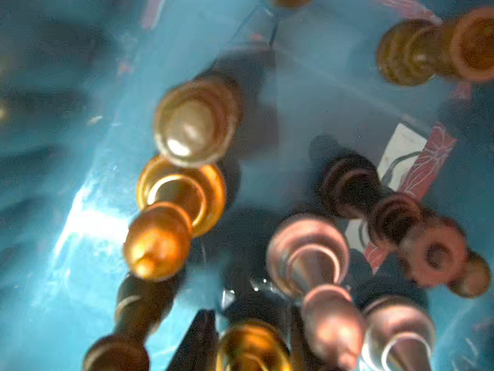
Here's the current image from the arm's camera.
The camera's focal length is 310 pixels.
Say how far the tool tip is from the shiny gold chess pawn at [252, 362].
The shiny gold chess pawn at [252, 362] is located 0.011 m from the end effector's fingertips.
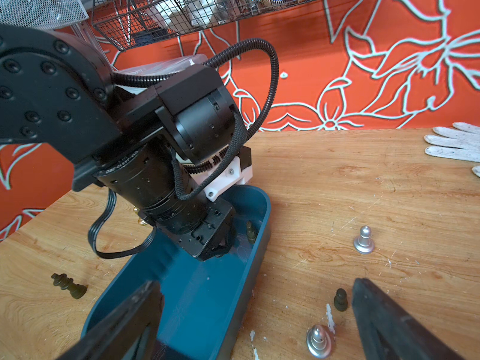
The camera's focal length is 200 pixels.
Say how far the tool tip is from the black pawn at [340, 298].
The black pawn at [340, 298] is located 0.177 m from the end effector's fingertips.
